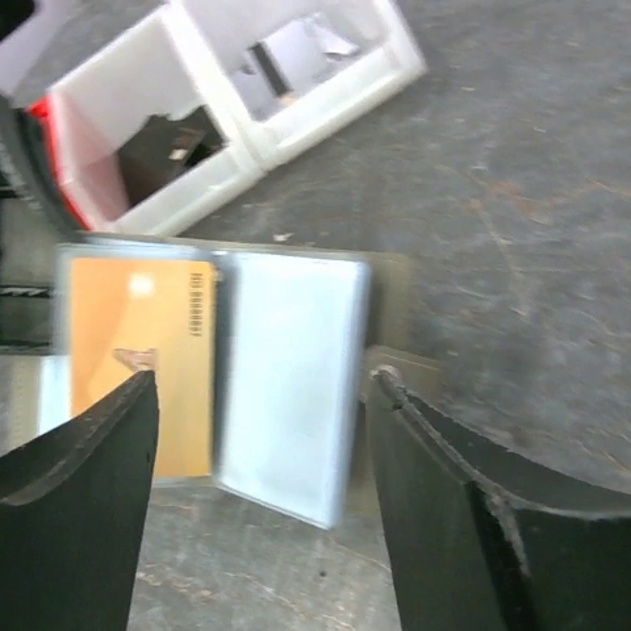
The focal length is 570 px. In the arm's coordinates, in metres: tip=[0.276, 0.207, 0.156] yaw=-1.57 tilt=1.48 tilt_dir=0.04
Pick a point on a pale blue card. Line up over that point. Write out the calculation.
Pale blue card: at (292, 381)
Where the gripper would land: (338, 452)
Offset right in the picture ≈ -0.011 m
Offset up in the picture ≈ 0.025 m
Picture right, in the arm's axes = (cos(yaw), sin(yaw)) = (cos(-1.57), sin(-1.57)) = (0.001, -1.000)
Picture up, in the arm's axes = (-sin(yaw), cos(yaw)) = (1.000, 0.001)
Move = offset right × picture right + offset up × picture up = -0.011 × (0.001, -1.000) + 0.025 × (1.000, 0.001) = (0.025, 0.011) m
Goal = tip + move = (0.276, 0.207) + (0.025, 0.011) = (0.301, 0.218) m
Length of the move = √(0.025² + 0.011²) = 0.027 m
Lined up before moving (within 0.02 m)? 0.027 ≥ 0.02, so no
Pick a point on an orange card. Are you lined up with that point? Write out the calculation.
Orange card: at (141, 335)
Where the gripper would land: (338, 452)
Offset right in the picture ≈ -0.059 m
Offset up in the picture ≈ 0.041 m
Picture right, in the arm's axes = (cos(yaw), sin(yaw)) = (cos(-1.57), sin(-1.57)) = (0.001, -1.000)
Picture up, in the arm's axes = (-sin(yaw), cos(yaw)) = (1.000, 0.001)
Move = offset right × picture right + offset up × picture up = -0.059 × (0.001, -1.000) + 0.041 × (1.000, 0.001) = (0.041, 0.059) m
Goal = tip + move = (0.276, 0.207) + (0.041, 0.059) = (0.317, 0.266) m
Length of the move = √(0.041² + 0.059²) = 0.072 m
Lined up (within 0.02 m)? 0.072 ≥ 0.02, so no
